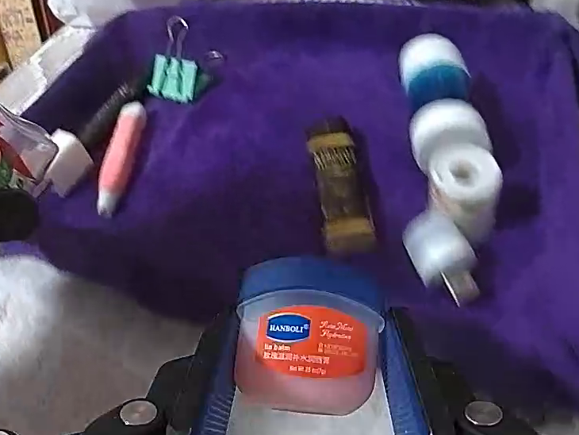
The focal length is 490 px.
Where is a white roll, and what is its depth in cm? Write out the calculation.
Position in the image: (443, 124)
Edges: (411, 144), (482, 119)
Size in the image = √((482 - 411)² + (144 - 119)²) = 75 px
Actual size ≈ 3.4 cm
Distance = focal length × actual size / size in the image = 490 × 3.4 / 75 = 22.2 cm
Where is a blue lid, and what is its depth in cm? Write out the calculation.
Position in the image: (285, 274)
Edges: (243, 276), (379, 288)
Size in the image = √((379 - 243)² + (288 - 276)²) = 137 px
Actual size ≈ 3.3 cm
Distance = focal length × actual size / size in the image = 490 × 3.3 / 137 = 11.8 cm
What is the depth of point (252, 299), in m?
0.114
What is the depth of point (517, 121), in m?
0.243
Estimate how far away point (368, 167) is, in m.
0.242
